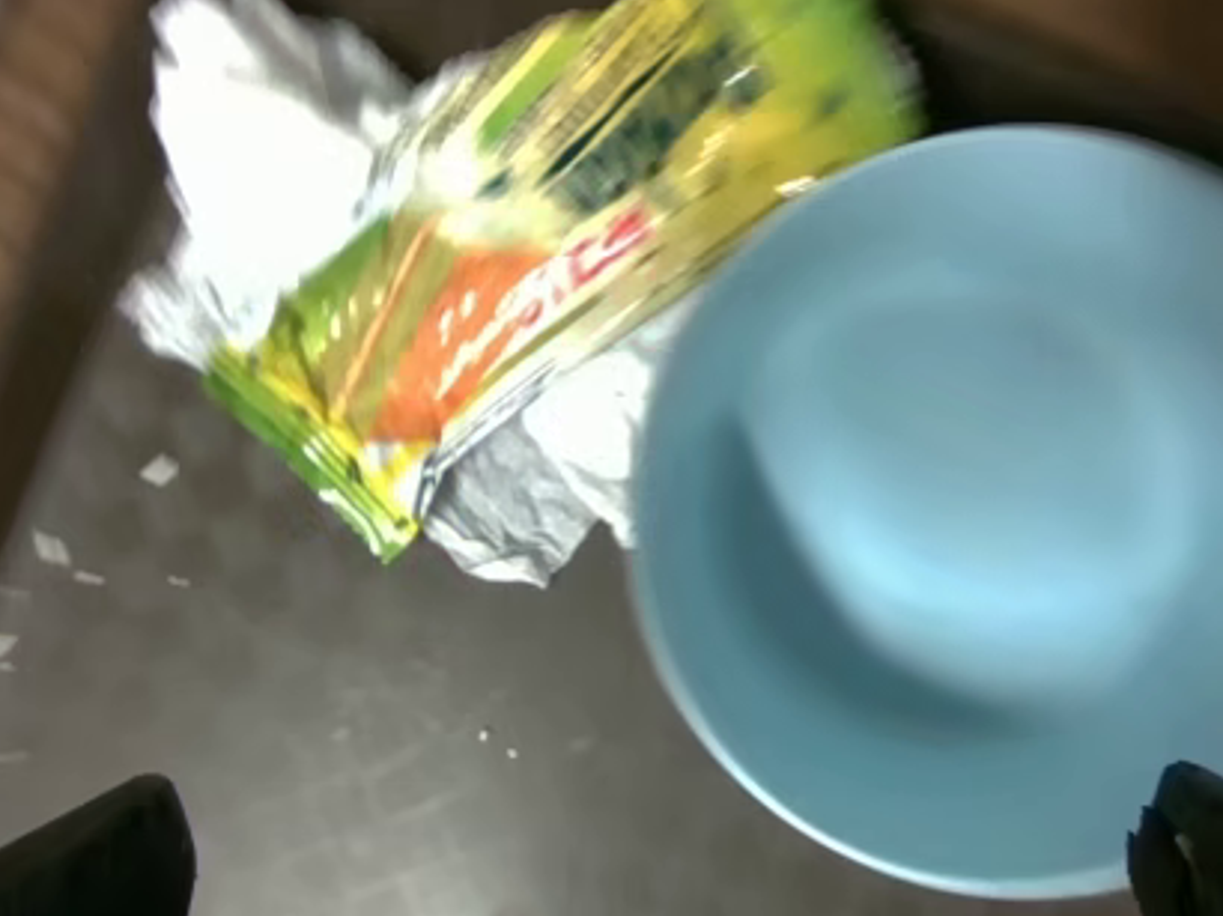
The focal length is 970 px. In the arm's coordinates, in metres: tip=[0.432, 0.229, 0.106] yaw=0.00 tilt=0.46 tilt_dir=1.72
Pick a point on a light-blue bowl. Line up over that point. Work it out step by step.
Light-blue bowl: at (1036, 493)
Spot straight below the gripper: (677, 729)
Gap right in the image ≈ 0.070 m
Gap up in the image ≈ 0.040 m
Image right, in the arm's axes = (cos(yaw), sin(yaw)) = (cos(0.00), sin(0.00)) = (1.000, 0.000)
Image up, in the arm's axes = (-sin(yaw), cos(yaw)) = (0.000, 1.000)
Move = gap right · image right + gap up · image up = 0.070 · (1.000, 0.000) + 0.040 · (0.000, 1.000) = (0.070, 0.040) m
New position = tip + move = (0.432, 0.229) + (0.070, 0.040) = (0.502, 0.269) m
Distance to move = √(0.070² + 0.040²) = 0.081 m
Lined up before moving (within 0.02 m)? 0.081 ≥ 0.02, so no
